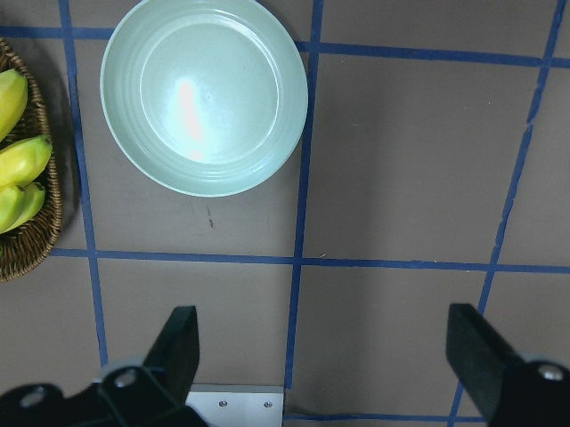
range to point [373, 23]: 40.5 cm.
camera depth of point [500, 200]: 47.6 cm.
point [381, 269] camera range: 50.1 cm.
range to point [511, 402]: 8.8 cm.
depth at point [306, 187]: 46.1 cm.
depth reading for point [326, 318]: 52.3 cm.
